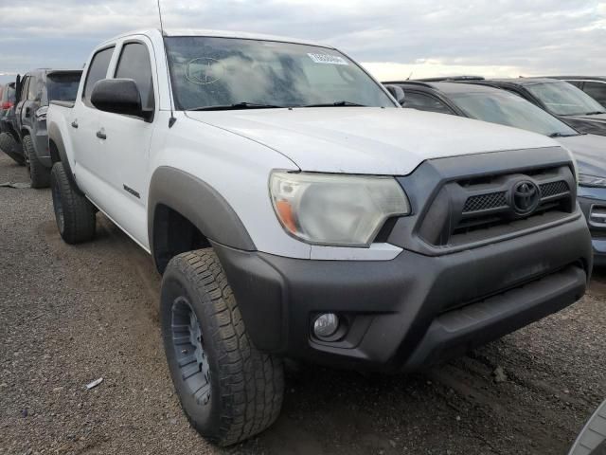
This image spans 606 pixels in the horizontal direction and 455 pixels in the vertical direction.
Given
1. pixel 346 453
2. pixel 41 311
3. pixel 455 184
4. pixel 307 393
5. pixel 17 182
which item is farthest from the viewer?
pixel 17 182

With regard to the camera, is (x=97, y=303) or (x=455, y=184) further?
(x=97, y=303)

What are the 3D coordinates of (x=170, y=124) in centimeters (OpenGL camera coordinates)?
(-66, 51, -258)

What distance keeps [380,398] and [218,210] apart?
4.43 ft

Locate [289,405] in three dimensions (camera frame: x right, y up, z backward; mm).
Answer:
(-68, -885, -2576)

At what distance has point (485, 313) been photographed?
193cm

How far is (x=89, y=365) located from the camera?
2922 mm

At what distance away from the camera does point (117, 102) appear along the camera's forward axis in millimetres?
2639

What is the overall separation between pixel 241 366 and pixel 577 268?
155 cm

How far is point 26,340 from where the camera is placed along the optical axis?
3189mm

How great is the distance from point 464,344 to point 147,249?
1861mm

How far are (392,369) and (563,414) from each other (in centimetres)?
123

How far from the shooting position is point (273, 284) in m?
1.73

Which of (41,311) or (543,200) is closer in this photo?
(543,200)

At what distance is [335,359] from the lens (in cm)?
182

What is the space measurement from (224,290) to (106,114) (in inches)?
84.5

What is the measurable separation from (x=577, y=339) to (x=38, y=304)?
12.0 ft

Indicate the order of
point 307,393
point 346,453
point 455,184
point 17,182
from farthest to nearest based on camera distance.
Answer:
point 17,182 → point 307,393 → point 346,453 → point 455,184

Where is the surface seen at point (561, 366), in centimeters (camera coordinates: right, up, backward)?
(146, -78, -292)

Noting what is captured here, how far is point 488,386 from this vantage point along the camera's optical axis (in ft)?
8.90

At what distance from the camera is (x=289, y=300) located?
1.72 m

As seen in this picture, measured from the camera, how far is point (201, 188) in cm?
211

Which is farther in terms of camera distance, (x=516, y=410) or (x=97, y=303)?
(x=97, y=303)
